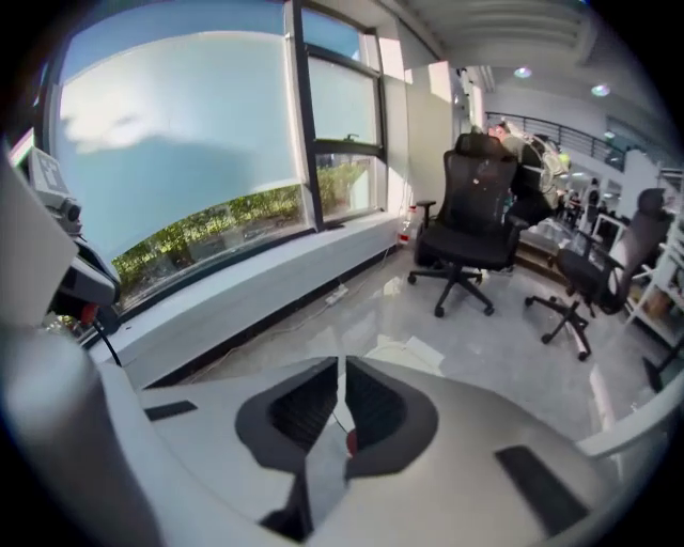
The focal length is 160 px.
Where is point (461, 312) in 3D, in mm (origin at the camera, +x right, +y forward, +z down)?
(781, 914, 239)

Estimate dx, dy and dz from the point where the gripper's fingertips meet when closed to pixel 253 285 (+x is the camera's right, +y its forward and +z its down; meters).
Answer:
(-0.475, 0.707, -0.001)

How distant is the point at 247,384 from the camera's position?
6.3cm

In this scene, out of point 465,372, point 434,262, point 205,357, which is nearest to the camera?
point 465,372

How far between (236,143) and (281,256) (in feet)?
2.582

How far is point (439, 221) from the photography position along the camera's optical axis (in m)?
1.058

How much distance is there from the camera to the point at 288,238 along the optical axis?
1.154 meters

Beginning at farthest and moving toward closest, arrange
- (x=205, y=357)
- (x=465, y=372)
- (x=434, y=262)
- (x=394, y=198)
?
(x=394, y=198) > (x=434, y=262) > (x=205, y=357) > (x=465, y=372)

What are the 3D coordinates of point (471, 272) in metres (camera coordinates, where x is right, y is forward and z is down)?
(1.026, 1.085, -0.026)

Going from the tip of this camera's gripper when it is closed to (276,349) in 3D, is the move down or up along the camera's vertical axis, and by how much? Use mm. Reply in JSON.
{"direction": "down", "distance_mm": 367}

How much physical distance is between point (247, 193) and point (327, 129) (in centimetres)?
79.9

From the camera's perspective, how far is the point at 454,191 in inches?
36.36

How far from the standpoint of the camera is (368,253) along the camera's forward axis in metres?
1.384

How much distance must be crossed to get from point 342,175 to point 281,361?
5.090ft

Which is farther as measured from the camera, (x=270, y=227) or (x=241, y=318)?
(x=270, y=227)

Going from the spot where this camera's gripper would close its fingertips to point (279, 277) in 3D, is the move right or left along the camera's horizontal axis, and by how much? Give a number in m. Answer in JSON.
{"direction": "left", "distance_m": 0.360}

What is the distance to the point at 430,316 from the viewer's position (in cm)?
92.7

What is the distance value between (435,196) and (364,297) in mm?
1090

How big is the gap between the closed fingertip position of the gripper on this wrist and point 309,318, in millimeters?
962

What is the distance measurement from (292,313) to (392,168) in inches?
64.70

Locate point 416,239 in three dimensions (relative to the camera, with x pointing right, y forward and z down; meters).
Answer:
(0.675, 1.388, -0.334)

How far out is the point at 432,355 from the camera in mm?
713

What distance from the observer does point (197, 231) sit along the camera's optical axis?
803 millimetres

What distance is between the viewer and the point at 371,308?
3.441 feet

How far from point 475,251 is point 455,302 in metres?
0.435

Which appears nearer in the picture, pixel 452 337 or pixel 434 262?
pixel 452 337

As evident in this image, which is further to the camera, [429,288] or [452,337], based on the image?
[429,288]
